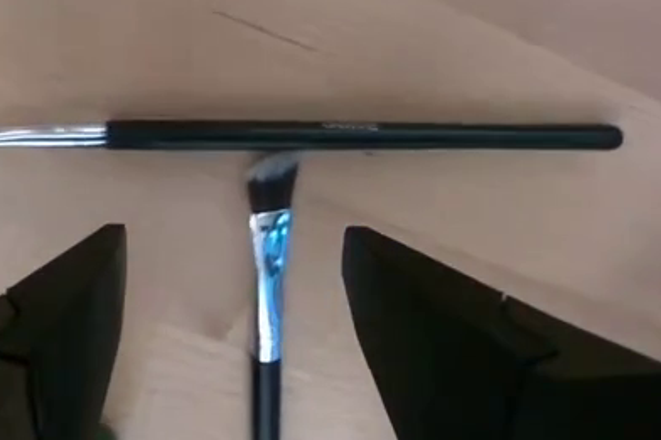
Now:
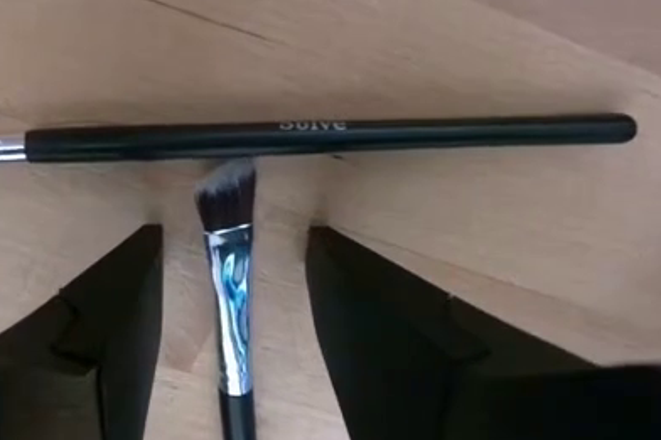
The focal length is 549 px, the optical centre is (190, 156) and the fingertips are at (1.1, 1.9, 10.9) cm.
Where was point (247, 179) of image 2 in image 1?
[291, 169]
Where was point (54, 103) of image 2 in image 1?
[126, 97]
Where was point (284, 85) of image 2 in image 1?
[328, 89]
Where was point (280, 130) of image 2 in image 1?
[323, 129]
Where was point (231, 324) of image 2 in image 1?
[268, 297]
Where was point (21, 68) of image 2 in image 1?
[104, 66]
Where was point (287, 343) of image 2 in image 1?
[314, 317]
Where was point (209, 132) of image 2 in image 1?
[263, 128]
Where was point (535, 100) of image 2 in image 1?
[539, 110]
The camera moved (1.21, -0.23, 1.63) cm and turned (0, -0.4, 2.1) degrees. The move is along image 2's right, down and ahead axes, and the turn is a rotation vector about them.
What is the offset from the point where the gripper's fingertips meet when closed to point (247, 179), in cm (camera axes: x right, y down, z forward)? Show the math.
In image 1: (291, 169)
Lens distortion: small
Without the rotation = (291, 169) rotated by (0, 0.4, -2.1) degrees = (295, 165)
Disparity in x = 295 - 247 = 48 px
Pixels from centre = 295 - 190 = 105 px
Depth = (focal length × move right - pixels from centre × move ahead) / disparity = (549 × 1.21 - 105 × 1.63) / 48 = (664.29 - 171.15) / 48 = 493.14 / 48 = 10.3 cm
Right of the camera = (x - centre x) × depth / focal length = (247 - 190) × 10.3 / 549 = 1.1 cm
Down from the camera = (y - centre y) × depth / focal length = (179 - 156) × 10.3 / 549 = 0.4 cm
Offset = (right, down, depth) - fingertips = (1.1, 0.4, 10.3) - (1.1, 1.9, 10.9) = (0.0, -1.5, -0.6) cm
Would the fingertips close on that exact spot? maybe
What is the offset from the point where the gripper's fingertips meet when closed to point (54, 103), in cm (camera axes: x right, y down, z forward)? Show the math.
In image 1: (126, 97)
Lens distortion: small
Without the rotation = (126, 97) rotated by (0, 0.4, -2.1) degrees = (128, 99)
Disparity in x = 128 - 54 = 74 px
Pixels from centre = 128 - 190 = -62 px
Depth = (focal length × move right - pixels from centre × move ahead) / disparity = (549 × 1.21 - (-62) × 1.63) / 74 = (664.29 - (-101.06)) / 74 = 765.35 / 74 = 10.3 cm
Right of the camera = (x - centre x) × depth / focal length = (54 - 190) × 10.3 / 549 = -2.6 cm
Down from the camera = (y - centre y) × depth / focal length = (103 - 156) × 10.3 / 549 = -1.0 cm
Offset = (right, down, depth) - fingertips = (-2.6, -1.0, 10.3) - (1.1, 1.9, 10.9) = (-3.7, -2.9, -0.6) cm
Would the fingertips close on that exact spot? no
